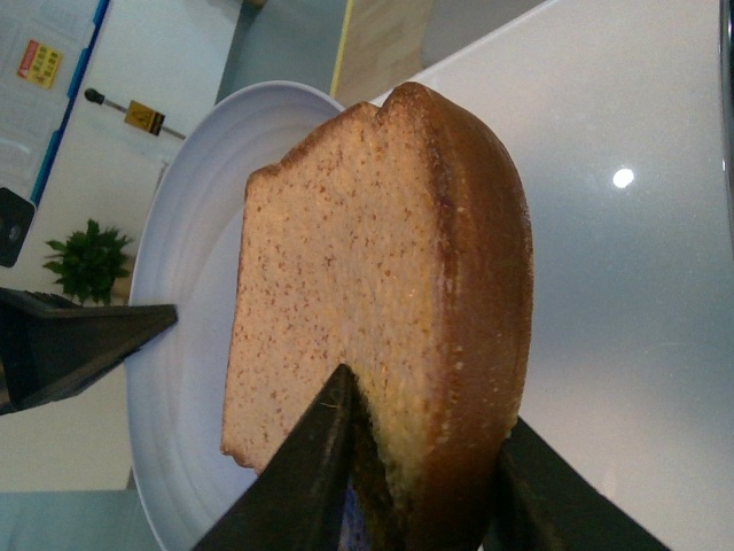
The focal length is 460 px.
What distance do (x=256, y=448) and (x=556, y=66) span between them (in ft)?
1.56

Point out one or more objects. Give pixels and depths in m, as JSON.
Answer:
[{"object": "plate", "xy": [189, 346], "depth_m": 0.245}, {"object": "bread", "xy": [367, 254], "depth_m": 0.094}]

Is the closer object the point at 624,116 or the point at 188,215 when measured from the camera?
the point at 188,215

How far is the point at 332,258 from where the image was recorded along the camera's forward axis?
0.11m

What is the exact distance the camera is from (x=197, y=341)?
0.798 feet

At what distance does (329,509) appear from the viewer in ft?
0.23

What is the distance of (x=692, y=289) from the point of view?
1.060 ft

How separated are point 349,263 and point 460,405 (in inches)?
1.74

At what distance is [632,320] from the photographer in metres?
0.35

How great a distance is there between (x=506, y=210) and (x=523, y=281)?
0.01 m

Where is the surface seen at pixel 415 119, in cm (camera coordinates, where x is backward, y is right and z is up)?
(-8.2, 0.9, 2.9)

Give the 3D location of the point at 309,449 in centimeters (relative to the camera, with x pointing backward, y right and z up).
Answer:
(-7.2, -0.9, -2.7)

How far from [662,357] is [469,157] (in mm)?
326

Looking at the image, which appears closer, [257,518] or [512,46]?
[257,518]

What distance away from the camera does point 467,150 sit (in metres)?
0.08

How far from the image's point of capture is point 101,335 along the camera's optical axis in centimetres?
22.5

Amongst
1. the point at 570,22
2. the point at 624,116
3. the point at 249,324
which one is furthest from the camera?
the point at 570,22

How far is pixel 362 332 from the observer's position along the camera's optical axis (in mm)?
93
